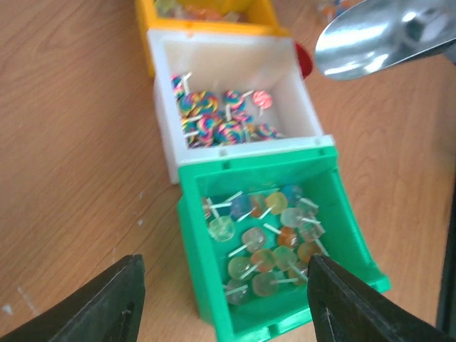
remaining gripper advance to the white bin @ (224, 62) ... 22.1 cm
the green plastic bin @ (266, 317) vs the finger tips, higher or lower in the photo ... lower
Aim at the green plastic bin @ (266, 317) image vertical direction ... down
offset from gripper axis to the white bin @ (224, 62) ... 0.3 cm left / 5.5 cm up
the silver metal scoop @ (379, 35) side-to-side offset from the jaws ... 12.0 cm right
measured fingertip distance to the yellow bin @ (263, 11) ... 34.4 cm
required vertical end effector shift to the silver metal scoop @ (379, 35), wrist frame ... 7.8 cm up
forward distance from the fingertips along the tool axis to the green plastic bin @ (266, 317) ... 5.4 cm
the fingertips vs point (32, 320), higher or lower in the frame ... higher
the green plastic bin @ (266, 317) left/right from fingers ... 2.6 cm right
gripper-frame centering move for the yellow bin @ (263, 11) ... 4.5 cm right / 10.9 cm up
